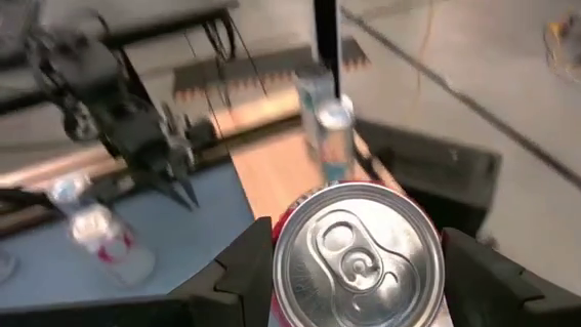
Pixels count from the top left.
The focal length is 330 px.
Longest visible extent of the can @ 100,232?
Answer: 0.132m
